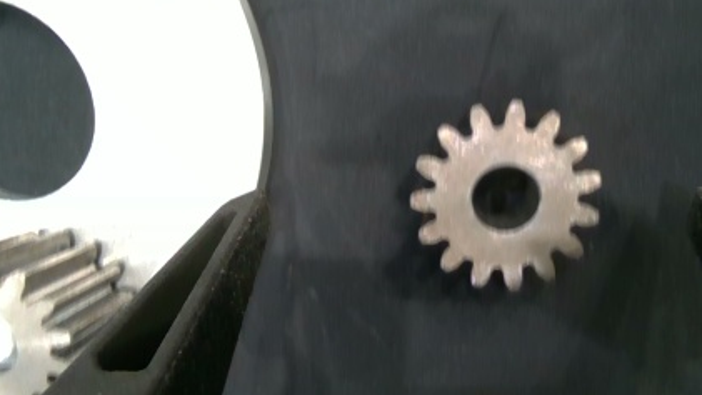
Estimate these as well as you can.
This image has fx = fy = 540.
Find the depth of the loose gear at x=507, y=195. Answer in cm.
13.8 centimeters

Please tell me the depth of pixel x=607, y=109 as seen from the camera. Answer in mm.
130 millimeters

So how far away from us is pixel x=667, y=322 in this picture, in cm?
13.7 centimeters

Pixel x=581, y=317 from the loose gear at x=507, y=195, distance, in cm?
4.1 centimeters

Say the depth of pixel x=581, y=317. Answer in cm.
14.2 centimeters

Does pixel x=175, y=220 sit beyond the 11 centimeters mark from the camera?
yes

